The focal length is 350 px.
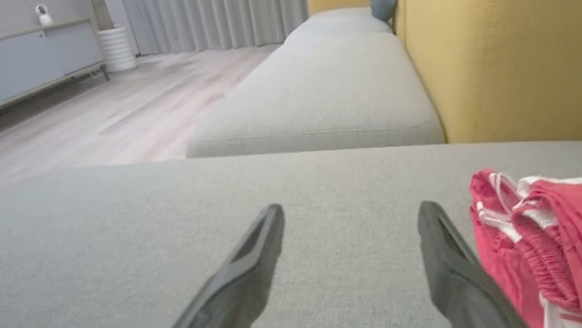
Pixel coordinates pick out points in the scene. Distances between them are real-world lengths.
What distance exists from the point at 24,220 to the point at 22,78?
2436 millimetres

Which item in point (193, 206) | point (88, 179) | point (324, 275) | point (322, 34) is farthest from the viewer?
point (322, 34)

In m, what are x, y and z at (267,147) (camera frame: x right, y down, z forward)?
(-0.046, -0.033, 0.723)

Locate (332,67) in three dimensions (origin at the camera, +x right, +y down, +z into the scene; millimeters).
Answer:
(124, -284, 1030)

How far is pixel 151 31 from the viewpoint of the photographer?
4.088 meters

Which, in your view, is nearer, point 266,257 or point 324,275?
point 266,257

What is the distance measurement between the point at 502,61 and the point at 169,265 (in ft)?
1.816

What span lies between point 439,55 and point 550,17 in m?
0.305

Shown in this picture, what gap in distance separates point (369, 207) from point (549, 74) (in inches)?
15.93

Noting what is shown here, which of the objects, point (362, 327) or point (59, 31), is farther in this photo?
point (59, 31)

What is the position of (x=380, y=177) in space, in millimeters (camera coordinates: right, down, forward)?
(111, 16, 420)

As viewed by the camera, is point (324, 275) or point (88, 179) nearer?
point (324, 275)

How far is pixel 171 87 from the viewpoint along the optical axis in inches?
106.04

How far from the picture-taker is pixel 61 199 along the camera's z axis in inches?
20.70

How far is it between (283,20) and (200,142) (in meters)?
3.331

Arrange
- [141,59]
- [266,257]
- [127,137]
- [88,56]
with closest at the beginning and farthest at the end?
[266,257]
[127,137]
[88,56]
[141,59]

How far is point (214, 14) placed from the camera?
151.98 inches

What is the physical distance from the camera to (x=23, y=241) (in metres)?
0.437

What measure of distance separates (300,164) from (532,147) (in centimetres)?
33.8

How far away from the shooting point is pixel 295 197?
408 mm

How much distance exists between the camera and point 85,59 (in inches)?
116.32

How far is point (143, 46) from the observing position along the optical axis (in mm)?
4184

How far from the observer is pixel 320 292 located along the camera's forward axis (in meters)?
0.279
